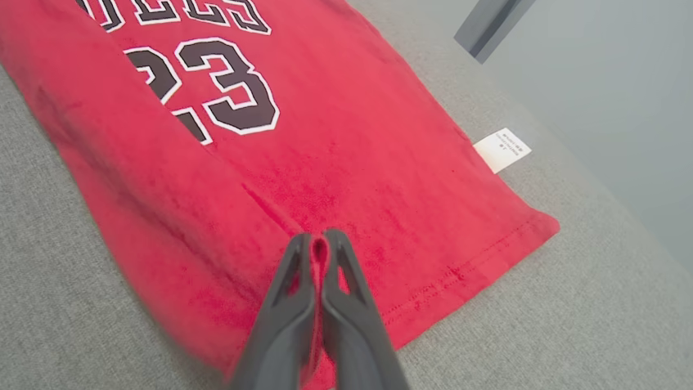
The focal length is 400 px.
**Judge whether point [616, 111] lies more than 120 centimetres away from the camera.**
nope

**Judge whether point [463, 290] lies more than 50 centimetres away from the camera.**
nope

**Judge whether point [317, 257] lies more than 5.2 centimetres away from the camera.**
yep

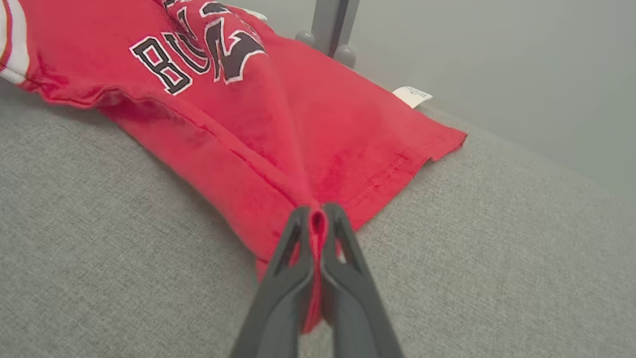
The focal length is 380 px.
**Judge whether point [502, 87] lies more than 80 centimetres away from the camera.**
nope

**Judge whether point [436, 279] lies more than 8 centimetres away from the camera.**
yep

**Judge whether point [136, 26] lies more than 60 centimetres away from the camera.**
nope

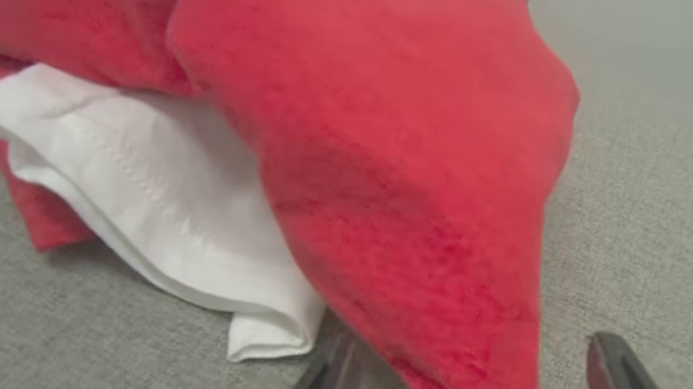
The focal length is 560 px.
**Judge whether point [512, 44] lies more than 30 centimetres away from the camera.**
nope

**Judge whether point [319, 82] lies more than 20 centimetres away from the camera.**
nope

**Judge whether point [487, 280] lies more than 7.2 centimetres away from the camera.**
yep

